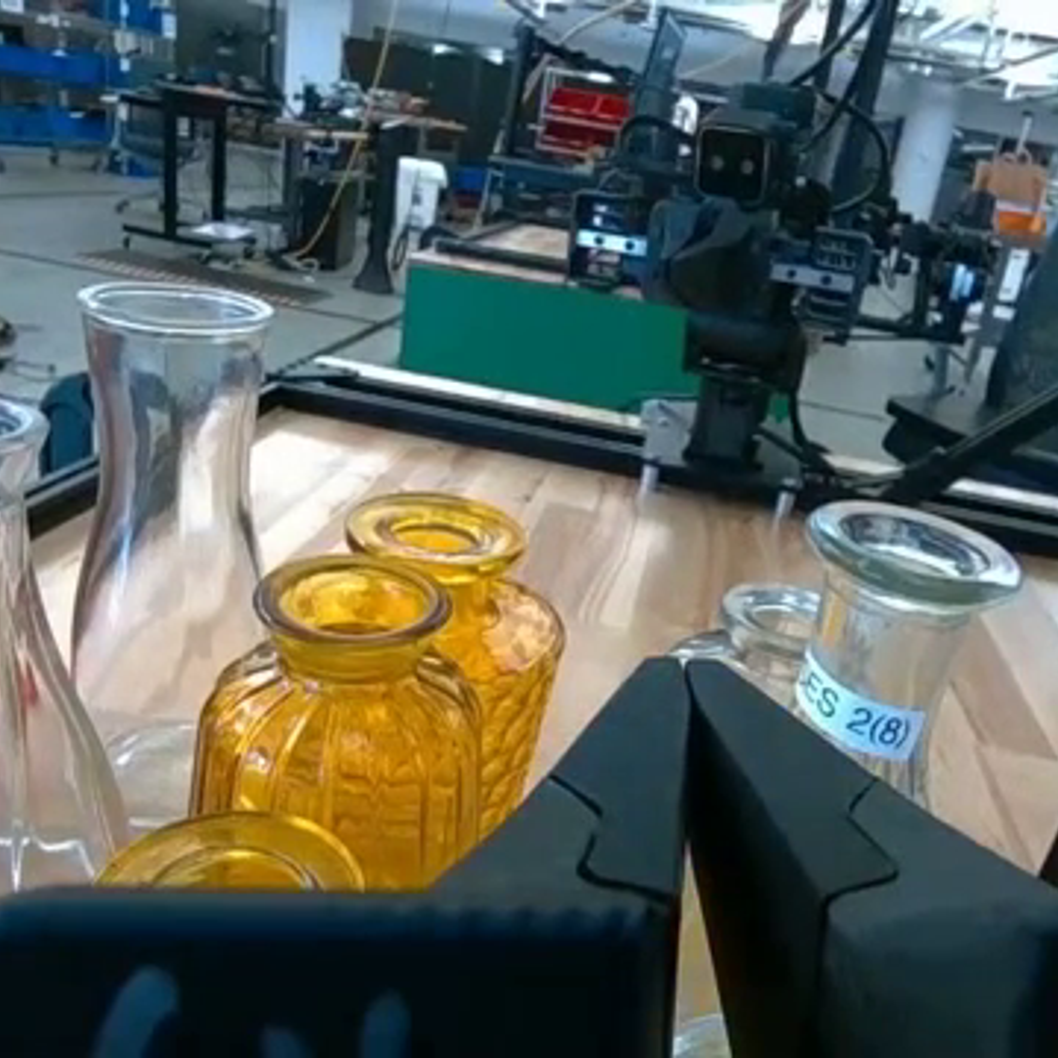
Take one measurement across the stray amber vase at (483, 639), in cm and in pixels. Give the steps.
Actual span ~ 7.2 cm
Endpoints: (416, 495), (533, 748)
Span in pixels = sqrt((533 - 416)**2 + (748 - 495)**2) = 279 px
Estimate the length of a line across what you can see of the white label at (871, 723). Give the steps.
Actual span ~ 2.2 cm
Endpoints: (798, 682), (916, 749)
Span in pixels = sqrt((916 - 798)**2 + (749 - 682)**2) = 136 px
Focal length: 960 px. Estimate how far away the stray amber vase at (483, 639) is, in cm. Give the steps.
Distance = focal length * actual span / span in pixels = 960 * 7.2 / 279 = 24.8 cm
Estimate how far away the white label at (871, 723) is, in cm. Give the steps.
Distance = focal length * actual span / span in pixels = 960 * 2.2 / 136 = 15.5 cm
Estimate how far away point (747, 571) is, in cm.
62.5
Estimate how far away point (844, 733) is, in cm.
15.4
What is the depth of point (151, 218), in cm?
502.5
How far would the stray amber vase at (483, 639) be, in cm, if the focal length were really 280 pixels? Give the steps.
Distance = focal length * actual span / span in pixels = 280 * 7.2 / 279 = 7.2 cm
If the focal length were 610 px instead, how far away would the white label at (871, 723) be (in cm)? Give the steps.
Distance = focal length * actual span / span in pixels = 610 * 2.2 / 136 = 9.9 cm
